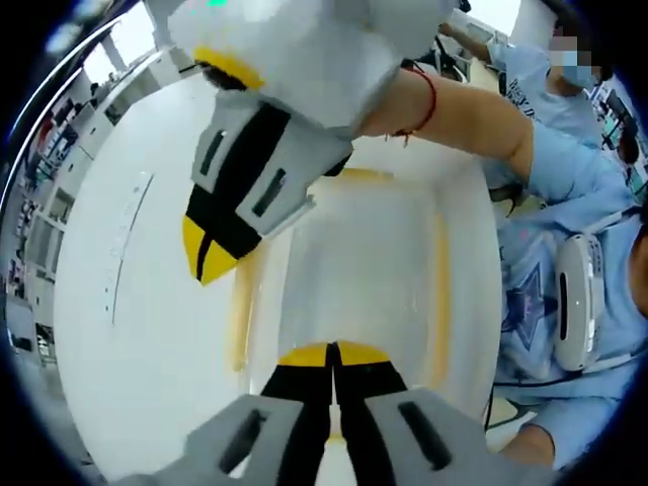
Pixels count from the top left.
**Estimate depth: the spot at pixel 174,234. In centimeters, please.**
It's about 24.1 cm away.

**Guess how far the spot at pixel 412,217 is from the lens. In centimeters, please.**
23.2 cm.

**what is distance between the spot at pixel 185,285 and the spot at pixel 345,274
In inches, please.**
They're about 7.7 in apart.

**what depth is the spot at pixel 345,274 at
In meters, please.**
Roughly 0.214 m.

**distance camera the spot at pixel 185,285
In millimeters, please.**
Somewhere near 217 mm.

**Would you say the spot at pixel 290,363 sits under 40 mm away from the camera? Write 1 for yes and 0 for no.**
0

